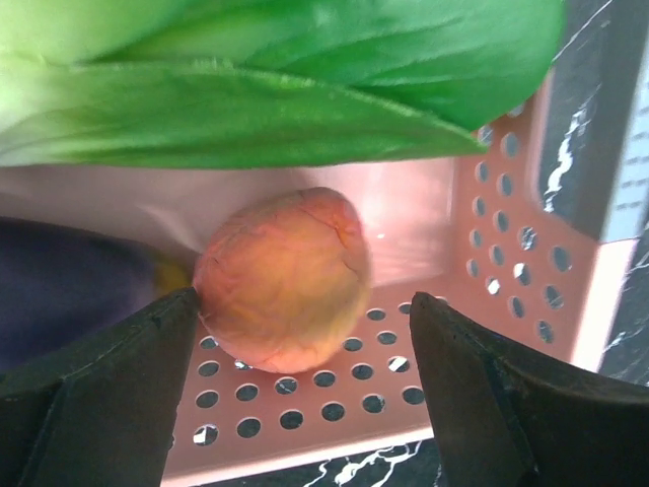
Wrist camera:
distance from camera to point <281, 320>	141 millimetres
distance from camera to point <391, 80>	106 millimetres
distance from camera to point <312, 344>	148 millimetres
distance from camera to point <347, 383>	164 millimetres
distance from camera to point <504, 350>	92 millimetres
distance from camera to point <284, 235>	138 millimetres
